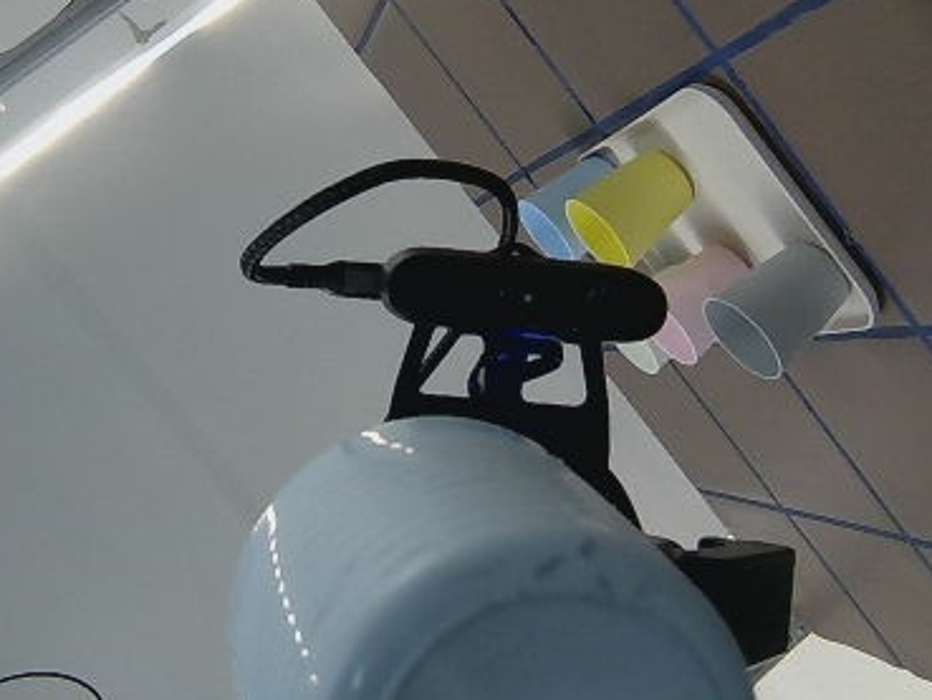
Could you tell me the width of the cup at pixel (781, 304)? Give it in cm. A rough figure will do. 6
